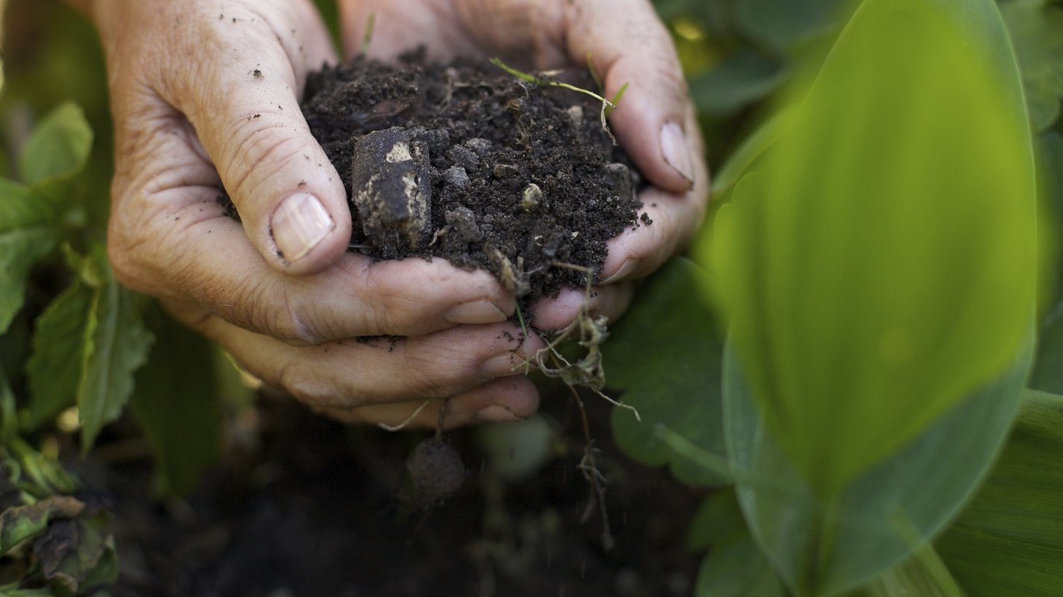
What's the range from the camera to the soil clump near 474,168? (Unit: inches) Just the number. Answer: 12.0
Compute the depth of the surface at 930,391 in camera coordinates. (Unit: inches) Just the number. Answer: 9.0
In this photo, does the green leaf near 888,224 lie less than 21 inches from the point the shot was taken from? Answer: Yep
